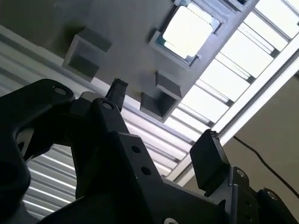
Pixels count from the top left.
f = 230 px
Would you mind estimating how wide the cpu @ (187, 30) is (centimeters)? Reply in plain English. The span of the cpu @ (187, 30) from edge to edge is 4.3 cm.
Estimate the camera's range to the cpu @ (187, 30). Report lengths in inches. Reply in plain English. Measured from the camera, the cpu @ (187, 30) is 9.5 in away.
